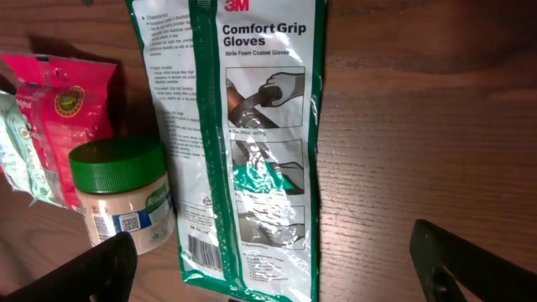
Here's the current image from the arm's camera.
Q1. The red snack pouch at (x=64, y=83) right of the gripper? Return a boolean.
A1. false

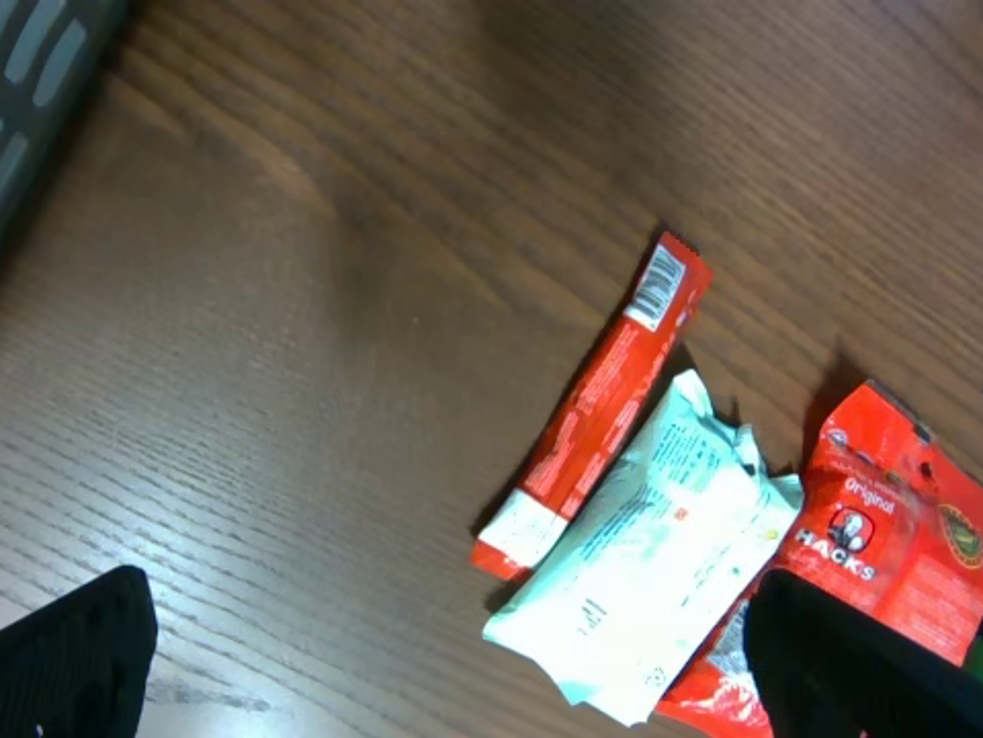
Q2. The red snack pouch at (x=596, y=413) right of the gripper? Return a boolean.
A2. true

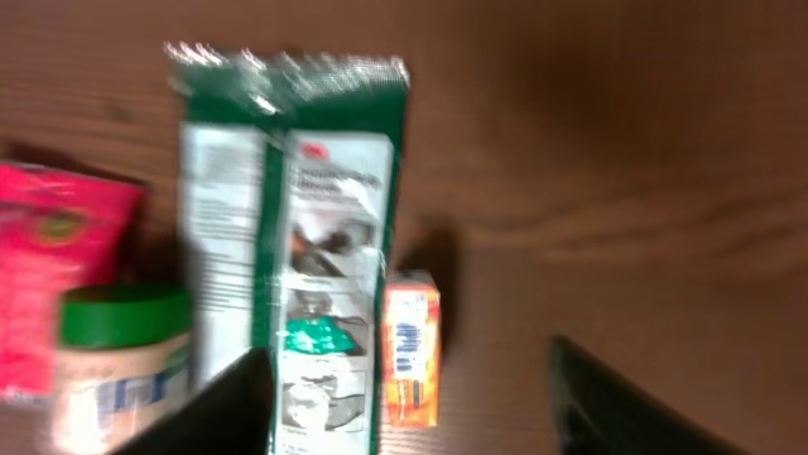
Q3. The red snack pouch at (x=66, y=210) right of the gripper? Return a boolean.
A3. false

